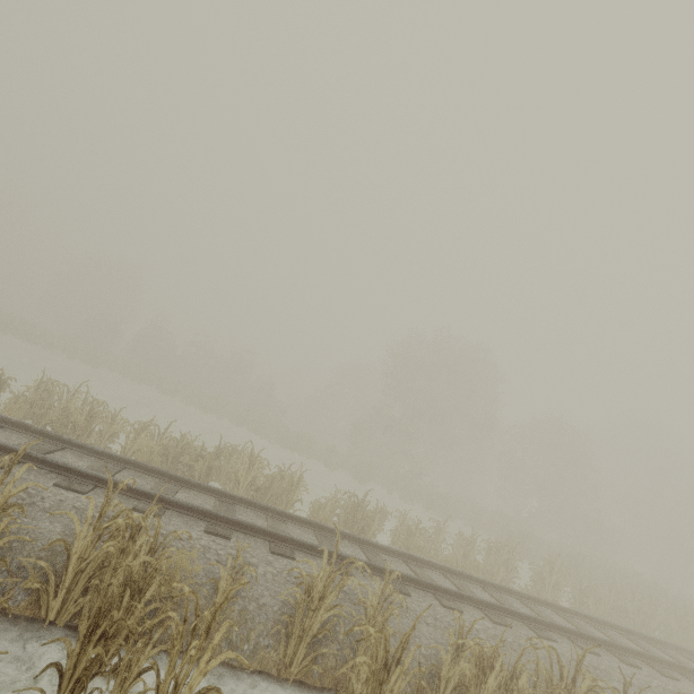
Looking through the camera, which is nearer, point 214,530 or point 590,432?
point 214,530

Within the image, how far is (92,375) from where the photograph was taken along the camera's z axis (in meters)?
29.9

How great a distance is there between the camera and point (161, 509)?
20.7 ft

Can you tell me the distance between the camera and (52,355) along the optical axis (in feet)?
102

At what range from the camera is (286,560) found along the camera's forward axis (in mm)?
6406

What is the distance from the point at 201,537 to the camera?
5995 millimetres

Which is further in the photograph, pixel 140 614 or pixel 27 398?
pixel 27 398

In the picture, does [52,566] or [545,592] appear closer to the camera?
[52,566]

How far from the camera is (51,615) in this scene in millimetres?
4077

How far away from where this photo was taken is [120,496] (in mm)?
6298

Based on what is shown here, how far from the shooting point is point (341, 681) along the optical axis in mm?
4800

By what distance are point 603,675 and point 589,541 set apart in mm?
25052

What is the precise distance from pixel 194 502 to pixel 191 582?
9.85 feet

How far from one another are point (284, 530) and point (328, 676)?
3.16 m

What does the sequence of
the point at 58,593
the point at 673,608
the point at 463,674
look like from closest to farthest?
the point at 58,593 < the point at 463,674 < the point at 673,608

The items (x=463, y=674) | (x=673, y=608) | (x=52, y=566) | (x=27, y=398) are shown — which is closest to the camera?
(x=52, y=566)

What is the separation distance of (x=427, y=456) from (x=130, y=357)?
33285 millimetres

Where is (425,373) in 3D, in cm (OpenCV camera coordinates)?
(656, 233, 3002)

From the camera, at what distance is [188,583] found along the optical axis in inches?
183

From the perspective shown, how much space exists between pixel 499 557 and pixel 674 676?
561cm

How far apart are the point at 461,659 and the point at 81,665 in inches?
179

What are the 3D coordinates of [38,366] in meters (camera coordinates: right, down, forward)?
(-20.50, 1.41, 24.28)
